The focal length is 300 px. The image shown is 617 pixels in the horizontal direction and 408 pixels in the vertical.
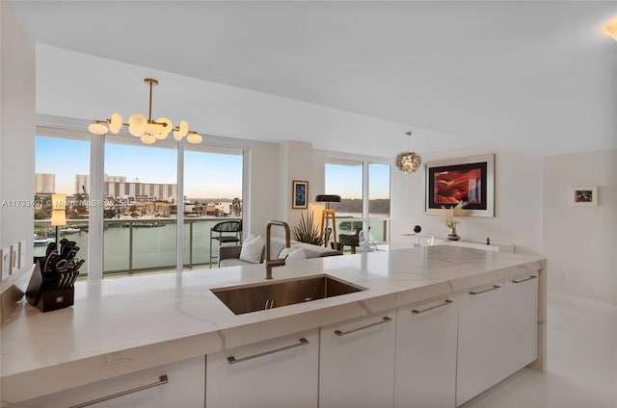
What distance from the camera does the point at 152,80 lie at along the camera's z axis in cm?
276

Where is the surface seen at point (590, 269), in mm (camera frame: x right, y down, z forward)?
(3672, 860, 3914)

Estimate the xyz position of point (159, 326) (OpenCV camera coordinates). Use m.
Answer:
(-0.49, 0.41, 0.99)

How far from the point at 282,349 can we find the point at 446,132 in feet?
10.9

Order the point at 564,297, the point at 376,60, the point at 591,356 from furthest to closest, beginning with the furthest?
1. the point at 564,297
2. the point at 591,356
3. the point at 376,60

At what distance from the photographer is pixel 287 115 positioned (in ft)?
13.0

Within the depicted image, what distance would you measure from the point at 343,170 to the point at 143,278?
18.3 ft

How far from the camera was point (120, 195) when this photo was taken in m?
4.59

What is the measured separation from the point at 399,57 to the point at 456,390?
6.39 ft

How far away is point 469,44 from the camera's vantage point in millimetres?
1623

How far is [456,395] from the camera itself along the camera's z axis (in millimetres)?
1710

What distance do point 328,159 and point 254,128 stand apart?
2.30 metres

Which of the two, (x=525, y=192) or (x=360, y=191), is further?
(x=360, y=191)

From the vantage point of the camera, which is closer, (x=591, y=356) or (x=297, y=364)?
(x=297, y=364)

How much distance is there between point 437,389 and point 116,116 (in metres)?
3.10

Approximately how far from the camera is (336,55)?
1742 millimetres

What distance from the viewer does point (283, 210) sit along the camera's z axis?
552 cm

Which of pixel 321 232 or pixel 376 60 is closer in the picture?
pixel 376 60

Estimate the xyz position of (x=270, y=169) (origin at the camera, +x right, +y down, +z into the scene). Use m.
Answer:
(-0.72, -0.65, 5.68)

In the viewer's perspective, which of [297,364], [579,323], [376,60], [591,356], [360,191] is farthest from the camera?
[360,191]

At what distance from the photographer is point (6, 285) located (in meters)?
1.08

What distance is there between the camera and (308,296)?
1.72 m

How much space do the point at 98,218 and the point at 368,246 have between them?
4351 millimetres
